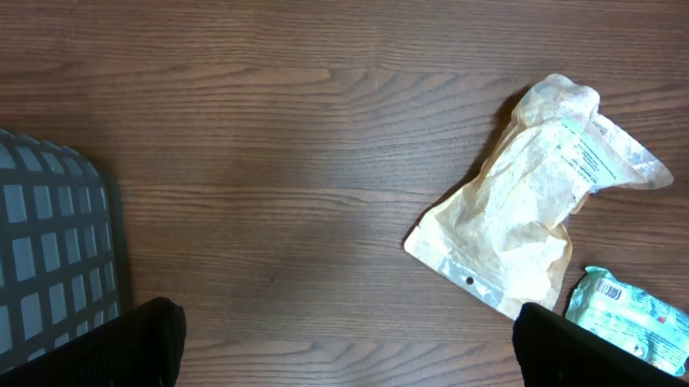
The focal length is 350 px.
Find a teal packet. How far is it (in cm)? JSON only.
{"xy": [614, 310], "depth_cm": 34.8}
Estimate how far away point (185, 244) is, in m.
0.362
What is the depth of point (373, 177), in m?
0.364
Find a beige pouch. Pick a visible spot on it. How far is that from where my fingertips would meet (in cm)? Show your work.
Where the fingertips would meet: pixel (342, 318), depth ≈ 9.5 cm
Beige pouch: pixel (489, 238), depth ≈ 33.1 cm
Ahead = object depth - fingertip depth = 33.1 - 9.5 = 23.6 cm
Right of the fingertips ≈ 13.7 cm
Down from the fingertips ≈ 0.8 cm
Straight-line distance = √(ahead² + right² + down²) = √(23.6² + 13.7² + 0.8²) = 27.3 cm
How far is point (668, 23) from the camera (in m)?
0.365
